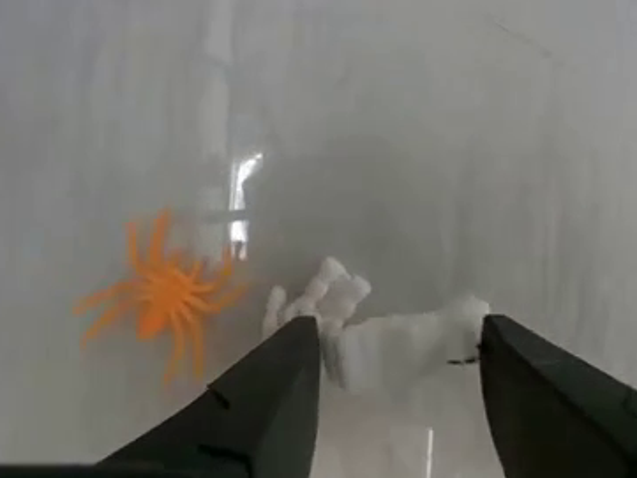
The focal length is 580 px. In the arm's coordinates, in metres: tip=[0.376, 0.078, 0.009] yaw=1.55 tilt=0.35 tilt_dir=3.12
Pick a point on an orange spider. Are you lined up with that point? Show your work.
Orange spider: at (168, 290)
Spot straight below the gripper: (411, 344)
Gap right in the picture ≈ -0.049 m
Gap up in the picture ≈ 0.011 m
Picture right, in the arm's axes = (cos(yaw), sin(yaw)) = (cos(1.55), sin(1.55)) = (0.021, 1.000)
Picture up, in the arm's axes = (-sin(yaw), cos(yaw)) = (-1.000, 0.021)
Move = gap right × picture right + gap up × picture up = -0.049 × (0.021, 1.000) + 0.011 × (-1.000, 0.021) = (-0.012, -0.049) m
New position = tip + move = (0.376, 0.078) + (-0.012, -0.049) = (0.364, 0.029) m
Distance to move = √((-0.012)² + (-0.049)²) = 0.050 m
Lined up (within 0.02 m)? 0.050 ≥ 0.02, so no
